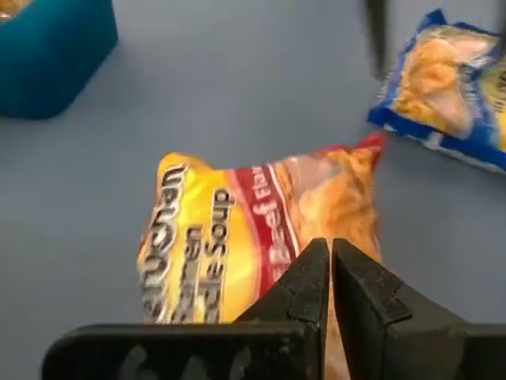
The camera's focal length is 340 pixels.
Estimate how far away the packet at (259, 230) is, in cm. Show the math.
Real size: about 9.8 cm
Endpoints: (141, 243), (375, 219)
Size in pixels = sqrt((375 - 141)^2 + (243 - 219)^2) = 235 px
Depth = focal length * real size / size in pixels = 340 * 9.8 / 235 = 14.2 cm
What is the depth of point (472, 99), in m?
0.225
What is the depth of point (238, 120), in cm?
23.5
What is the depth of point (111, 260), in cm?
17.2
